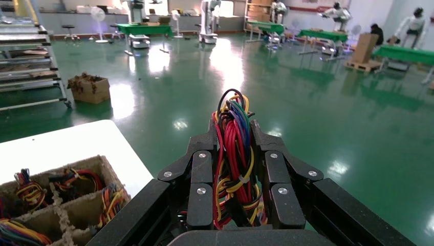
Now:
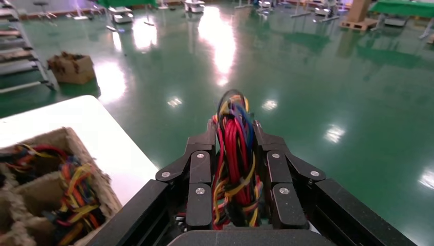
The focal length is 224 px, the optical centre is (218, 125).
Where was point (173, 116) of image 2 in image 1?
[180, 140]
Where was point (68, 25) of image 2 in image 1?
[89, 46]
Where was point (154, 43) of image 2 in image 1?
[167, 69]
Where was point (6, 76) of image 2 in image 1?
[28, 91]
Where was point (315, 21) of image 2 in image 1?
[321, 59]
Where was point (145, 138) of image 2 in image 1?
[151, 160]
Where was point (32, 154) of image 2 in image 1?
[76, 176]
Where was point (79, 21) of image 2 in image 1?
[100, 43]
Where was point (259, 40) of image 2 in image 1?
[267, 73]
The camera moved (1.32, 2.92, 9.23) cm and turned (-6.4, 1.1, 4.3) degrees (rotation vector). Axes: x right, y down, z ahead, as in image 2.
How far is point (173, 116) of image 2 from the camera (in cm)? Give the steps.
In image 1: (180, 140)
Lens distortion: small
Without the rotation = (180, 140) rotated by (6.4, -1.1, -4.3) degrees = (176, 118)
Shift in x = 176 - 173 = 3 px, too small to triangulate
Estimated depth ≈ 230.4 cm
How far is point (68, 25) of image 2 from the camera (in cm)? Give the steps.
In image 1: (89, 46)
Lens distortion: small
Without the rotation = (89, 46) rotated by (6.4, -1.1, -4.3) degrees = (70, 26)
Shift in x = 70 - 68 = 2 px, too small to triangulate
Estimated depth ≈ 518.6 cm
